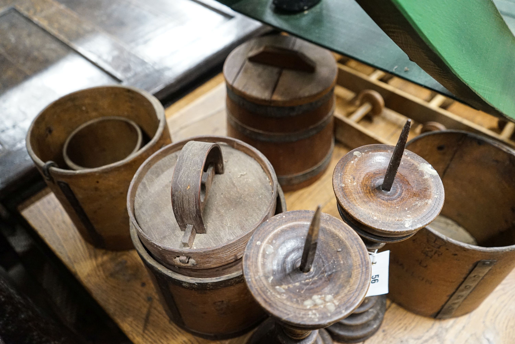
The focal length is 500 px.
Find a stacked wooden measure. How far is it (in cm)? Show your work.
Position in the image: (203, 229)
Edge pixels: (201, 136), (204, 336)
Apparent size = sqrt((204 - 201)^2 + (336 - 136)^2) = 200 px
True size: about 23.9 cm
Depth = focal length * true size / apparent size = 500 * 23.9 / 200 = 59.8 cm
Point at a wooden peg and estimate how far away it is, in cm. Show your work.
Position in the image: (396, 158)
Edge pixels: (384, 190), (410, 119)
Apparent size = sqrt((410 - 384)^2 + (190 - 119)^2) = 76 px
True size: about 7.3 cm
Depth = focal length * true size / apparent size = 500 * 7.3 / 76 = 48.0 cm
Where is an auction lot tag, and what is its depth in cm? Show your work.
Position in the image: (379, 273)
Edge pixels: (376, 294), (382, 251)
Apparent size = sqrt((382 - 376)^2 + (294 - 251)^2) = 43 px
True size: about 5.3 cm
Depth = focal length * true size / apparent size = 500 * 5.3 / 43 = 61.6 cm
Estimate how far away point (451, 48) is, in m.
0.530
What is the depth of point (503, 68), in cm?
59.1
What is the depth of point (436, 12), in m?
0.512
